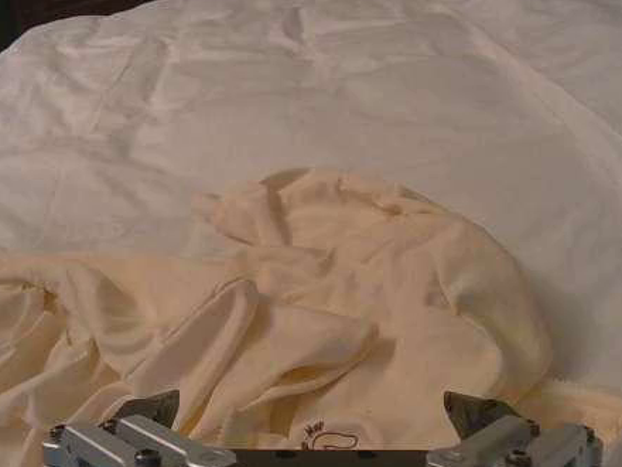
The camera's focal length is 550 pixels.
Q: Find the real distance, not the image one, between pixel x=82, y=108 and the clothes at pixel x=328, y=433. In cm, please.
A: about 83.0cm
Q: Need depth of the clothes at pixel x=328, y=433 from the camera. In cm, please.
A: about 33.2cm
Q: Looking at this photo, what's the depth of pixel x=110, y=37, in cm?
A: about 141.3cm
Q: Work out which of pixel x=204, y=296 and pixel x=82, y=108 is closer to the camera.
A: pixel x=204, y=296
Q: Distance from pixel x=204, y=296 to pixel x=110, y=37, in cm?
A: about 120.9cm
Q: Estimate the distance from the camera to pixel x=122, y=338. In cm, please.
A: about 42.9cm
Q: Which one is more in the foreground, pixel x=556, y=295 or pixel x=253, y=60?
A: pixel x=556, y=295
